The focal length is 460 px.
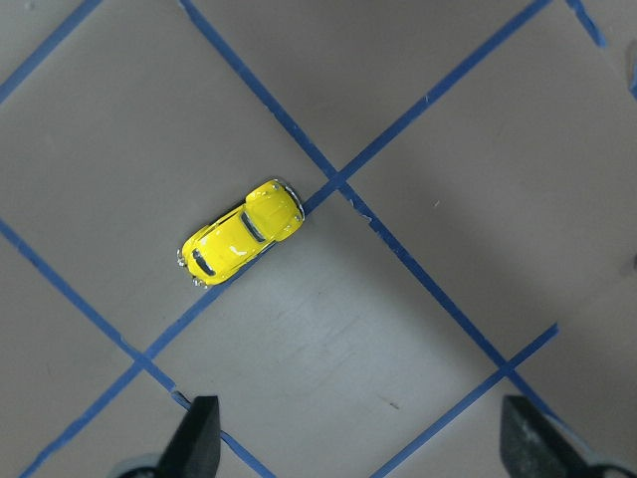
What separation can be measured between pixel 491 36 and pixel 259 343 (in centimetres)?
33.2

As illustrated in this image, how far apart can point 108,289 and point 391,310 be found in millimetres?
255

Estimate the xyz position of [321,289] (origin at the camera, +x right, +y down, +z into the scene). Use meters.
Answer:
(0.001, 0.044, 0.418)

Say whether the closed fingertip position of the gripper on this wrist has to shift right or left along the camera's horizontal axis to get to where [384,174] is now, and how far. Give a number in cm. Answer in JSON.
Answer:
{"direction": "right", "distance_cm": 4.3}

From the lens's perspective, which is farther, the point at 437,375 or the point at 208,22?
the point at 437,375

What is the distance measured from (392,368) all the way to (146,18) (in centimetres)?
37.0

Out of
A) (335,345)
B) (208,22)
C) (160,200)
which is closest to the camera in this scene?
(208,22)

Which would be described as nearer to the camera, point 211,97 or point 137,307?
point 211,97

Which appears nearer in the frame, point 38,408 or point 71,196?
point 71,196

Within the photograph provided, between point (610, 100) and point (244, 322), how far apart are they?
1.226ft

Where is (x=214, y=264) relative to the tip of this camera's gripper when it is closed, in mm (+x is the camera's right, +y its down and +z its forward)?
(-99, -38, 213)

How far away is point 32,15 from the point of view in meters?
0.369

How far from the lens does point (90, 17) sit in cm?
37.0

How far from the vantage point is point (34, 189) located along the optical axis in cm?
39.3

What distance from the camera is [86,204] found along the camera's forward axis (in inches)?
15.64

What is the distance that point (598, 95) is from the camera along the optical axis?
1.287 ft

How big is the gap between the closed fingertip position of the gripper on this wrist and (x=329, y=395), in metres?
0.290

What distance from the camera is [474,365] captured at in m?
0.435

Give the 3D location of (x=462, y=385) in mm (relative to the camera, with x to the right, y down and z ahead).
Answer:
(134, 138, 438)

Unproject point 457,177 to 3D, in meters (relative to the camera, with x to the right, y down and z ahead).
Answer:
(0.119, -0.055, 0.402)

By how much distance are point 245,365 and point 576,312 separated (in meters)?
0.312

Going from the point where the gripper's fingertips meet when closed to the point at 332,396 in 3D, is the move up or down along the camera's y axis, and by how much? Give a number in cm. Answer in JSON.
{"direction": "down", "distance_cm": 9.0}

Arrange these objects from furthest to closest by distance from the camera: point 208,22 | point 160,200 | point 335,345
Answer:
1. point 335,345
2. point 160,200
3. point 208,22

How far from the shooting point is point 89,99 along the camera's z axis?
0.381 m

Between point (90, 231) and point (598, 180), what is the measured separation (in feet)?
1.469

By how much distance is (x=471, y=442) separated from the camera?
450 mm

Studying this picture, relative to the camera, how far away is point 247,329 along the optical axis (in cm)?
42.3
